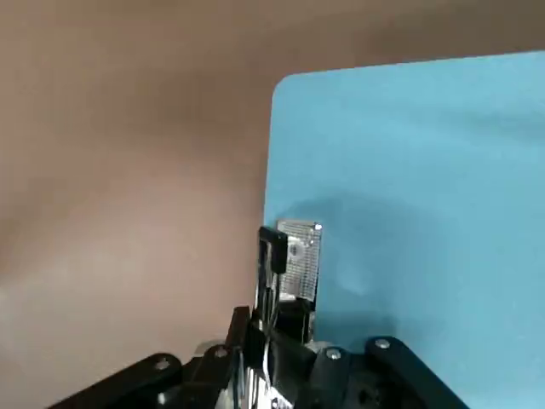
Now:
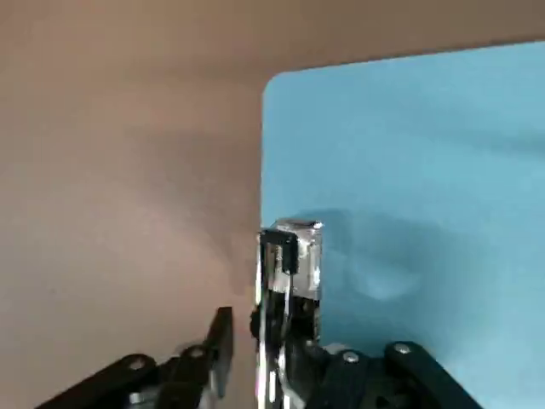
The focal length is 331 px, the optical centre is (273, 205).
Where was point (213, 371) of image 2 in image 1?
on the gripper
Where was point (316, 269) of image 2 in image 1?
moved
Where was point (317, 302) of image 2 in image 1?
moved
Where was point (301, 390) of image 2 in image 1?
on the gripper
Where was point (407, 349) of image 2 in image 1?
on the gripper
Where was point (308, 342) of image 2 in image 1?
on the gripper
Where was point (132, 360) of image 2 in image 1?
on the gripper
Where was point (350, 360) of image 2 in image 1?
on the gripper
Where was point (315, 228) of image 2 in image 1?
moved
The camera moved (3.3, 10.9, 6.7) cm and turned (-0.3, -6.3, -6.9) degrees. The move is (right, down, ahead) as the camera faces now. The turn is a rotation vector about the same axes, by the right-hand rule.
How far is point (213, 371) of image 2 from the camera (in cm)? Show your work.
Same point in image 1: it moves with the camera, so can't triangulate
Depth ≈ 11.2 cm
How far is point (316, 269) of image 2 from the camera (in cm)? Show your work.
Same point in image 1: it moved, so can't triangulate
Depth ≈ 12.0 cm
